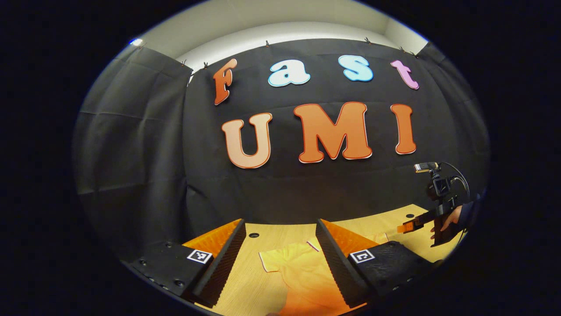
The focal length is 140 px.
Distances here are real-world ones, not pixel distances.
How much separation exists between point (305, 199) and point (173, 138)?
91.1 centimetres

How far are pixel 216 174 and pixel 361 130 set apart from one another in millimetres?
892

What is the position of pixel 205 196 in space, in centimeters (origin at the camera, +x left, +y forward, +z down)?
(46.7, 76.5, 25.6)

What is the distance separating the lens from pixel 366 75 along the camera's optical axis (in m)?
0.577

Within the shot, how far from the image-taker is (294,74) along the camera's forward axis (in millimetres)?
702

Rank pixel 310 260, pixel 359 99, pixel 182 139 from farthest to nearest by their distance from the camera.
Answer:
pixel 182 139 → pixel 359 99 → pixel 310 260

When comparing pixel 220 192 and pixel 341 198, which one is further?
pixel 220 192

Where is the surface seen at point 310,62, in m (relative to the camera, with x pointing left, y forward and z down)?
(-0.191, 0.676, -0.710)

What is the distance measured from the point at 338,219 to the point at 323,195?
0.199 m

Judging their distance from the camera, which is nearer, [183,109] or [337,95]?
[337,95]

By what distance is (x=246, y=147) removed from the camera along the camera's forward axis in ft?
2.676

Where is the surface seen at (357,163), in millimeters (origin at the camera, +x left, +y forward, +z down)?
(-404, 657, 16)

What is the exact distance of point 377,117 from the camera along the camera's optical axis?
606 millimetres

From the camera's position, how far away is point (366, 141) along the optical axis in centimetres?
63.3

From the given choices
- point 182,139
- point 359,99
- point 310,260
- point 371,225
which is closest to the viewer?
point 310,260

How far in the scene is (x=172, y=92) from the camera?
2.279ft

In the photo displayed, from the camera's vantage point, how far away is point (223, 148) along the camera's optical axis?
84.9 centimetres

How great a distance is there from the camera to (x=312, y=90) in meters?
0.692

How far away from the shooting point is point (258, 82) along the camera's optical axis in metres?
0.763

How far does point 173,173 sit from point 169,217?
11.57 inches

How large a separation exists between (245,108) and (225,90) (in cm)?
24.3

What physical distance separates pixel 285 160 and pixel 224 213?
548mm

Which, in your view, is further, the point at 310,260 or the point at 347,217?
the point at 347,217
